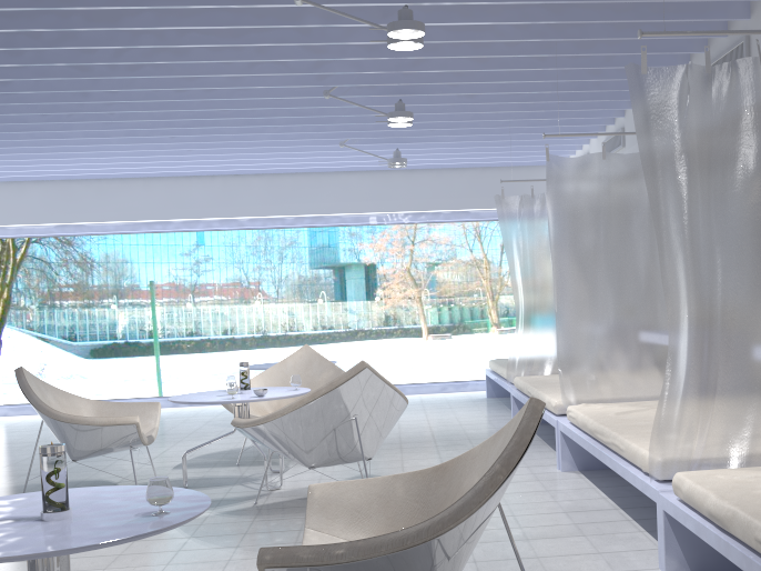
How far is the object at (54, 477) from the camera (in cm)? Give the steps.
Edge pixels: (52, 443), (56, 519)
Actual size ≈ 19.2 cm
Size in pixels = √((56 − 52)² + (519 − 443)²) = 76 px
Focal length ≈ 980 px
Depth = focal length × actual size ÷ size in pixels = 980 × 19.2 ÷ 76 = 247.6 cm
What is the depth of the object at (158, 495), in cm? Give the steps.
Edge pixels: (160, 477), (160, 514)
Actual size ≈ 9.5 cm
Size in pixels = 514 − 477 = 37 px
Depth = focal length × actual size ÷ size in pixels = 980 × 9.5 ÷ 37 = 251.6 cm
